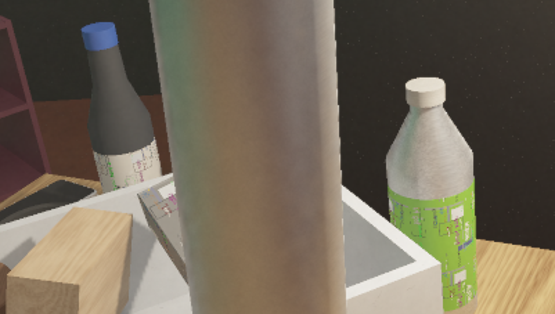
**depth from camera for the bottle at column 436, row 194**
The bottle at column 436, row 194 appears at a camera distance of 0.703m.

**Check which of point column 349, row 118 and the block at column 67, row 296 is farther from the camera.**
Comparing the block at column 67, row 296 and point column 349, row 118, the more distant object is point column 349, row 118.

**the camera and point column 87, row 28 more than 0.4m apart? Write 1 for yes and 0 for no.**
1

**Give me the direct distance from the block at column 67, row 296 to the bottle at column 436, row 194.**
In the real scene, the block at column 67, row 296 and the bottle at column 436, row 194 are separated by 0.285m, point to point.

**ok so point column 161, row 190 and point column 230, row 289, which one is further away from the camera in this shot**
As for point column 161, row 190 and point column 230, row 289, the farther away is point column 161, row 190.

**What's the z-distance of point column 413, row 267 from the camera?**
Measured from the camera, point column 413, row 267 is 0.627m away.

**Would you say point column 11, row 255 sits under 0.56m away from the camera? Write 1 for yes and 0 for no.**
0

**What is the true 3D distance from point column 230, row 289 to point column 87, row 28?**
Point column 87, row 28 lies at a distance from point column 230, row 289 of about 0.581m.

